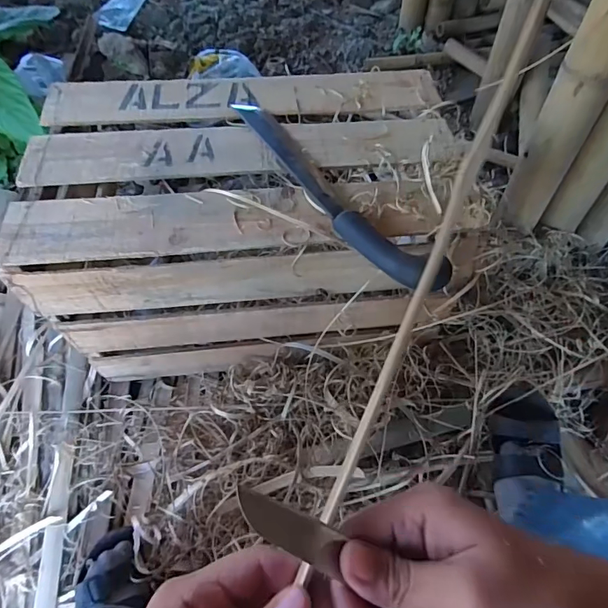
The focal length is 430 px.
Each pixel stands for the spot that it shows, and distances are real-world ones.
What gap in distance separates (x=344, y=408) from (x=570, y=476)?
13.34 inches

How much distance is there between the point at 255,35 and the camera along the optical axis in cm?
137.3

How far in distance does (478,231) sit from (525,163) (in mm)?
349

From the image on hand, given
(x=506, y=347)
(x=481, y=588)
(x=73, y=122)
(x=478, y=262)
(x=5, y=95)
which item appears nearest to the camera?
(x=481, y=588)

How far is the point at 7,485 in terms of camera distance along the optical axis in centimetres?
69.5

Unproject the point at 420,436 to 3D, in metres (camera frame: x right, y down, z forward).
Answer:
(0.178, 0.202, 0.661)

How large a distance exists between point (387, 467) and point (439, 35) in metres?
1.320

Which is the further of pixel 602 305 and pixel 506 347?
pixel 602 305

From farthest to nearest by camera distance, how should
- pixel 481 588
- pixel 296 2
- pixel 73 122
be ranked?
pixel 296 2 → pixel 73 122 → pixel 481 588

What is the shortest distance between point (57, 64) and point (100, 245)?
2.525ft

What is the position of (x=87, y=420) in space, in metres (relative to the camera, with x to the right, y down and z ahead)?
(-0.383, 0.205, 0.767)

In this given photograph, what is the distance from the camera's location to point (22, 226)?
518 mm

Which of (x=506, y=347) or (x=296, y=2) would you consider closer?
(x=506, y=347)

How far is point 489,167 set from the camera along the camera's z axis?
1.116 m

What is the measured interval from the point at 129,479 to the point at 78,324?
0.922ft

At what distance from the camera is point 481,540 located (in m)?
0.184

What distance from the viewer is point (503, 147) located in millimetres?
1151

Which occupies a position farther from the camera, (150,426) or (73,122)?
(150,426)

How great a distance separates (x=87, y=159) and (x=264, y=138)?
237 mm

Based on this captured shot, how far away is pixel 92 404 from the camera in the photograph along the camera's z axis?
780 millimetres

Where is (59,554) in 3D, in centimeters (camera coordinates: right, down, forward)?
(-36.9, 37.8, 65.7)

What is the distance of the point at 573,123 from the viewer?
668mm

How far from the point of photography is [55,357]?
0.809 meters
